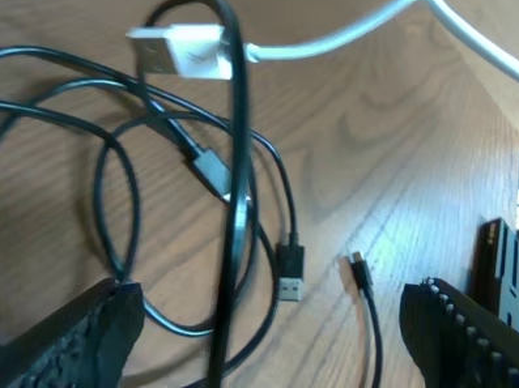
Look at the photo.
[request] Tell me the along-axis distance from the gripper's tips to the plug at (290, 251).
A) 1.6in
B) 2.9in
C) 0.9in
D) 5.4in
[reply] D) 5.4in
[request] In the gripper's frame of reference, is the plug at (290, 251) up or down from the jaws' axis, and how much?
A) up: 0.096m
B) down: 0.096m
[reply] B) down: 0.096m
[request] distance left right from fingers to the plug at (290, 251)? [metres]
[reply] Right: 0.010m
